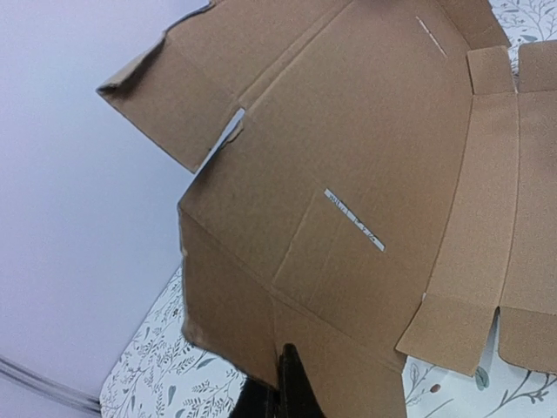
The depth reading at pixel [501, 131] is 235mm.
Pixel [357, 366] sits 142mm from the camera.
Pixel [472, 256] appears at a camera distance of 191mm.
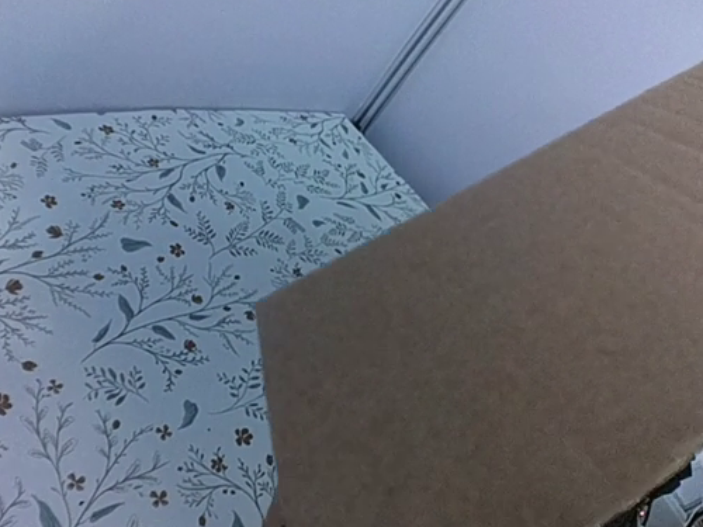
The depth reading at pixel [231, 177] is 590mm.
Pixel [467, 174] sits 851mm from the camera.
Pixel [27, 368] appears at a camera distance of 306mm.
